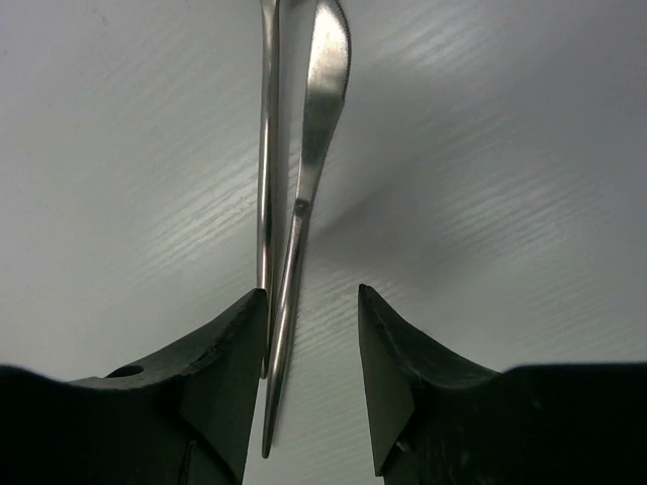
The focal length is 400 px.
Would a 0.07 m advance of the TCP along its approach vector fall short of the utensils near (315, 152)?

no

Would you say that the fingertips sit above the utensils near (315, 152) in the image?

no

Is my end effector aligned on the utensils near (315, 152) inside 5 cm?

yes

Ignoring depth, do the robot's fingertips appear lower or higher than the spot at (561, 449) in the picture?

higher

